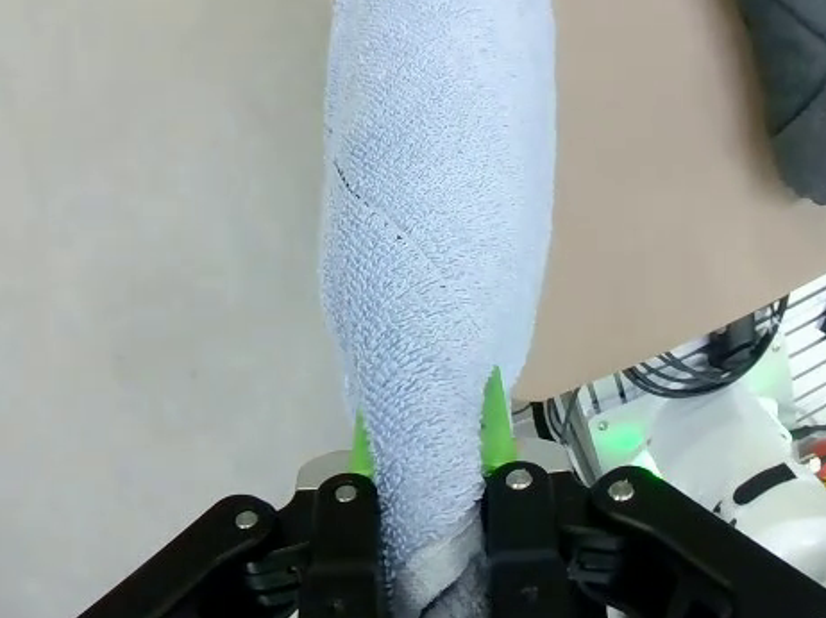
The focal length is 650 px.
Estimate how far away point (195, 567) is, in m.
0.092
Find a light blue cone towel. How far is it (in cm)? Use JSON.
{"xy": [438, 206], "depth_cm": 13.6}
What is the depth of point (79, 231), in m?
1.387
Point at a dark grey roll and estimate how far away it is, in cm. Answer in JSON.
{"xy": [800, 50], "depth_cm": 34.7}
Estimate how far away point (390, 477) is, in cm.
11.6
